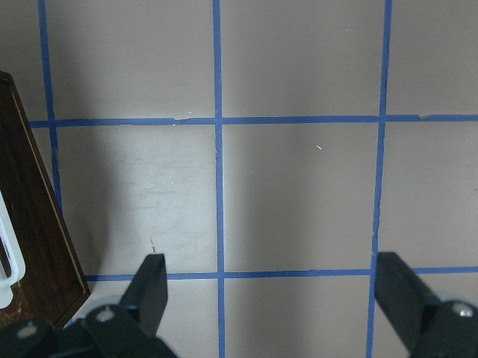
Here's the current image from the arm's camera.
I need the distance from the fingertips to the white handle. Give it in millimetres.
313 mm.

